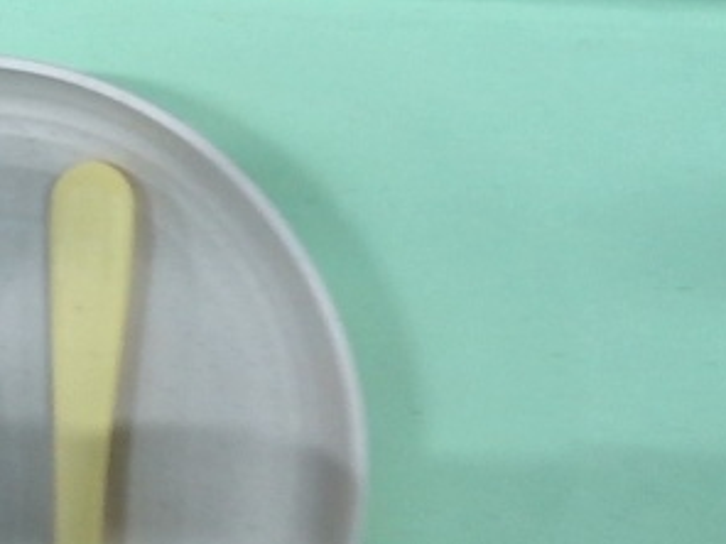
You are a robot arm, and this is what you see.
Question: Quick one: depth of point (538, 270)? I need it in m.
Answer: 0.252

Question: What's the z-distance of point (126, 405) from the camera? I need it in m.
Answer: 0.253

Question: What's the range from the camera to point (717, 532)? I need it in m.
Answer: 0.260

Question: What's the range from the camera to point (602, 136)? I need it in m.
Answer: 0.248

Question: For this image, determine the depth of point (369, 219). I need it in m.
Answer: 0.250

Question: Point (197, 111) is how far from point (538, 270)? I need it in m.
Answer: 0.097

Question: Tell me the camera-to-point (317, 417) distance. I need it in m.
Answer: 0.247

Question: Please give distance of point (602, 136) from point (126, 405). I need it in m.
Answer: 0.142

